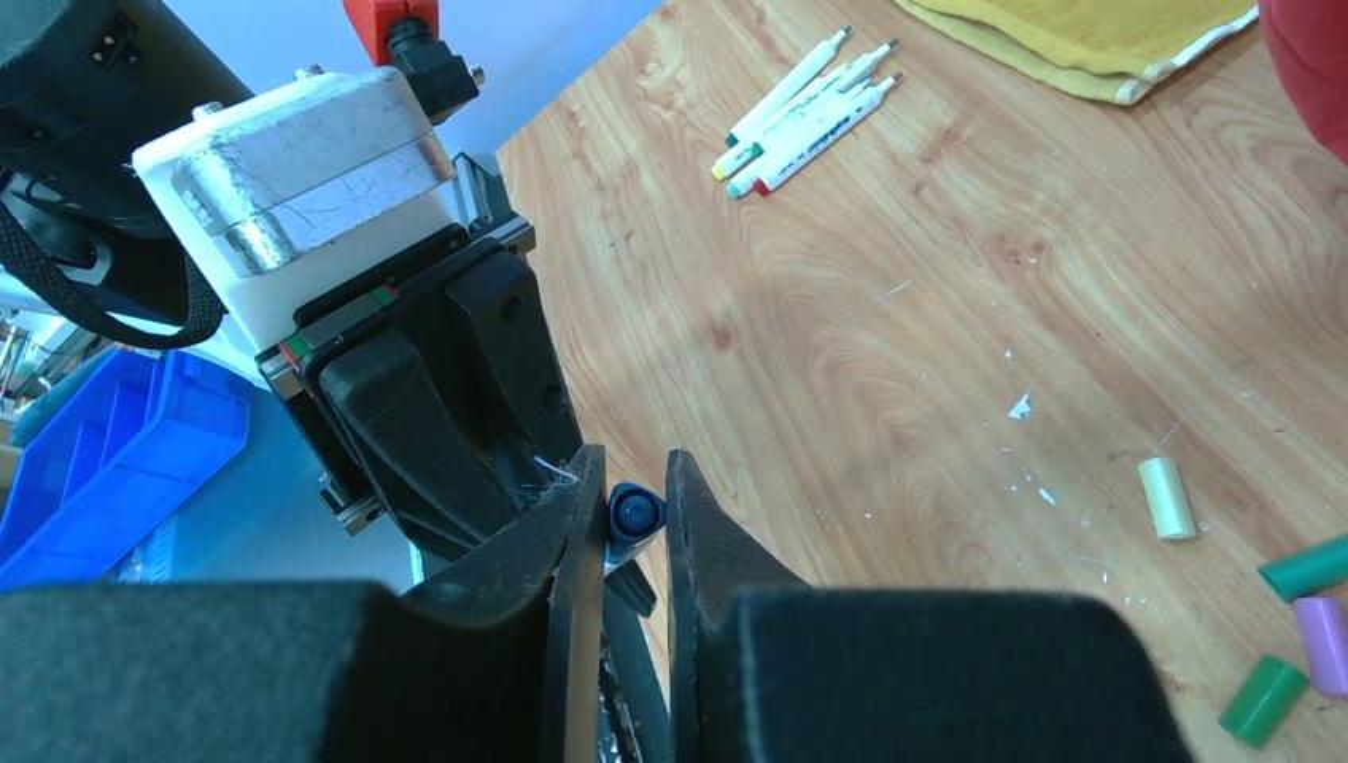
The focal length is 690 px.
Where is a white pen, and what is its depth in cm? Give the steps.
Pixel: (816, 135)
Edges: (753, 185), (881, 81)
Apparent span = sqrt((881 - 753)**2 + (185 - 81)**2) = 165 px
Real span ~ 9.9 cm
Depth = focal length * real span / apparent span = 690 * 9.9 / 165 = 41.4 cm
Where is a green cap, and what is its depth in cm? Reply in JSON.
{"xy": [1275, 684], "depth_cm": 23.0}
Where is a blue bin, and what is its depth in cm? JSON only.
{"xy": [147, 429], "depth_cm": 62.8}
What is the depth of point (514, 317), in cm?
18.2
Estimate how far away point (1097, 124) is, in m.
0.345
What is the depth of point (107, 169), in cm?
16.9
